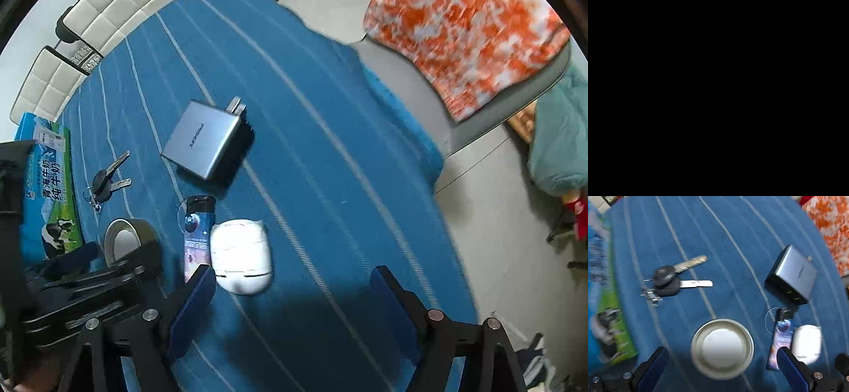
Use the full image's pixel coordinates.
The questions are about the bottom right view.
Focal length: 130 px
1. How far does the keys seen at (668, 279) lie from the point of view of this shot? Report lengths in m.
approximately 0.150 m
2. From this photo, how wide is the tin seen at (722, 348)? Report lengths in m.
approximately 0.076 m
